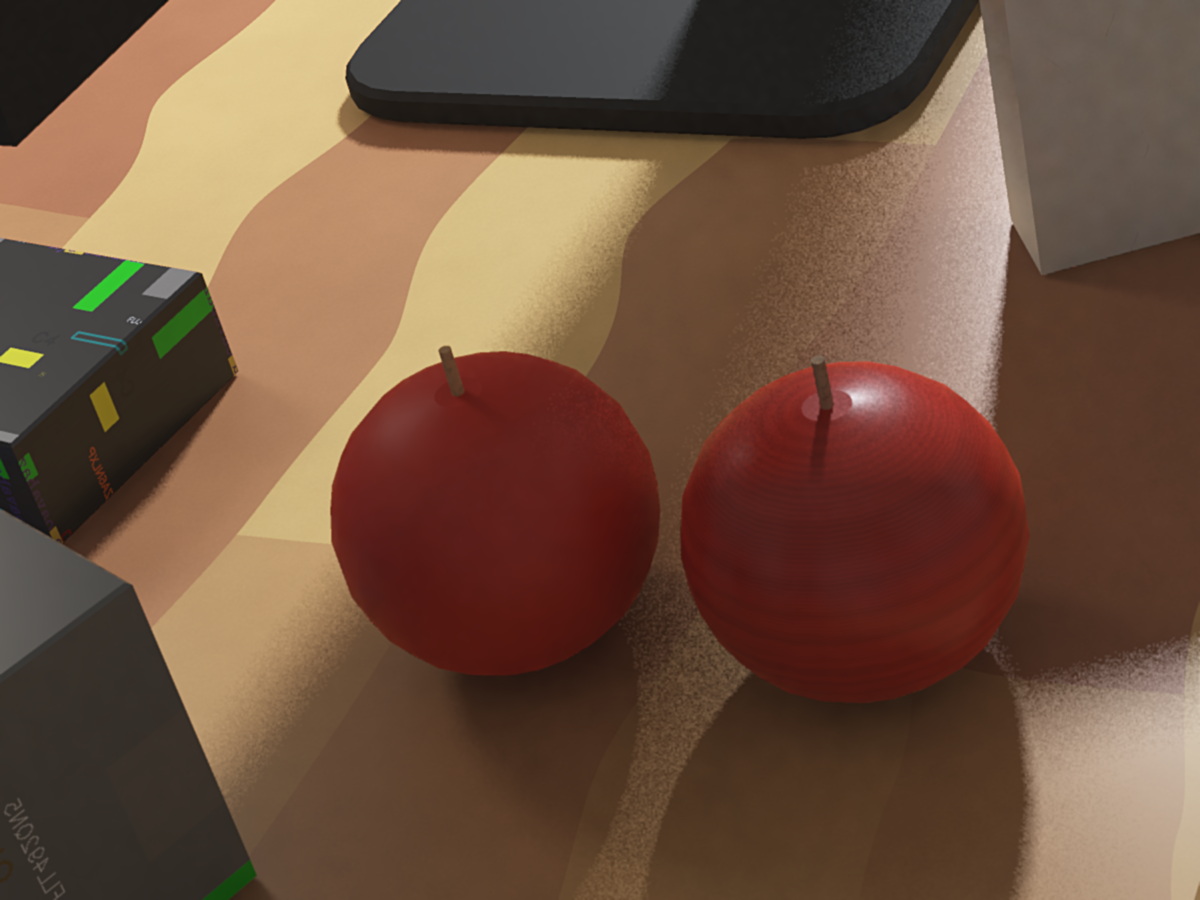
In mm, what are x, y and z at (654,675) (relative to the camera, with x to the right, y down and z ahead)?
(11, 44, 496)

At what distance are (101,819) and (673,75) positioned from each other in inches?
11.59

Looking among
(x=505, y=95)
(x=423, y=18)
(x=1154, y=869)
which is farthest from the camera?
(x=423, y=18)

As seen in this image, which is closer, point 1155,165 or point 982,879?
point 982,879

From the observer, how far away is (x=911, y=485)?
442 mm

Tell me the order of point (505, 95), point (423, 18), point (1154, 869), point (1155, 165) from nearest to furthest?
point (1154, 869)
point (1155, 165)
point (505, 95)
point (423, 18)

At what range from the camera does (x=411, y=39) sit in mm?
714

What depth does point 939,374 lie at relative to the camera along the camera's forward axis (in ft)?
1.82

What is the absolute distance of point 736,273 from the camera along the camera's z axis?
0.60 m

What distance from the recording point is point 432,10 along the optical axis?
2.382 ft

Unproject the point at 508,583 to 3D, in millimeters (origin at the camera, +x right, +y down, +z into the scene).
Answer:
(-17, 25, 469)

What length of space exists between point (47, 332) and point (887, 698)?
9.16 inches

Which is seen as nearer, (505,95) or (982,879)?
(982,879)

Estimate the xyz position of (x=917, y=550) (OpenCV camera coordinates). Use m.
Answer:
(0.055, 0.017, 0.440)

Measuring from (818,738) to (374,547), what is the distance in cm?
9.0

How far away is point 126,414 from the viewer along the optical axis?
58.4 centimetres

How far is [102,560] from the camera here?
0.57 m

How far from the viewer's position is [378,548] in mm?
475

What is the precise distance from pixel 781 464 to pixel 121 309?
0.21 meters

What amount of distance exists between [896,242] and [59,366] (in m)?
0.20

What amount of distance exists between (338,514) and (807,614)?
0.10 m

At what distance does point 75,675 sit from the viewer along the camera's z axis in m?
0.43

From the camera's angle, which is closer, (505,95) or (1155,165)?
(1155,165)
